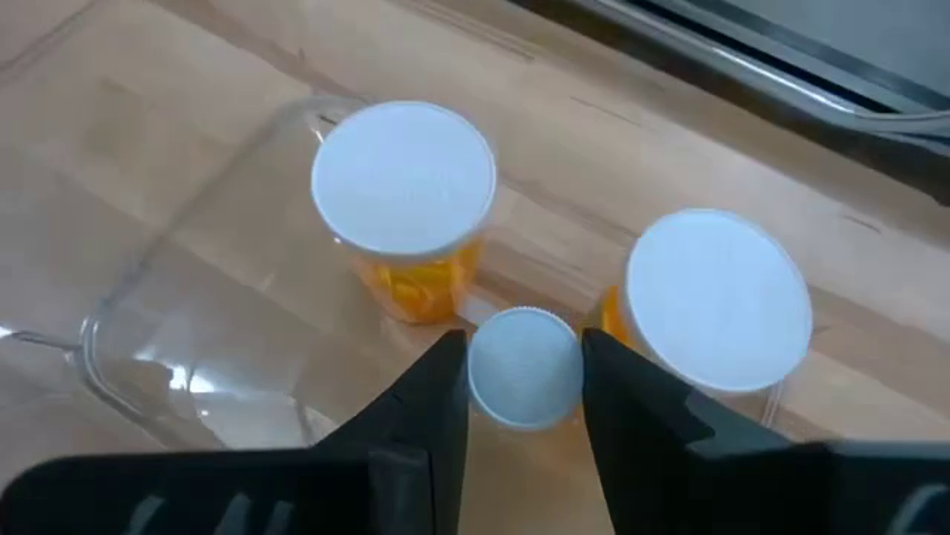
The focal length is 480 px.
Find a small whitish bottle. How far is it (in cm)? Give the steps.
Location: (518, 370)
Opposite edges: (525, 306), (525, 428)
Size in the image = 428 − 306 = 122 px
Physical size ≈ 2.6 cm
Depth = focal length × physical size / size in the image = 480 × 2.6 / 122 = 10.2 cm
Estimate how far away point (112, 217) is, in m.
0.178
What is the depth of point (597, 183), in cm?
19.0
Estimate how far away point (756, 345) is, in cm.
10.1
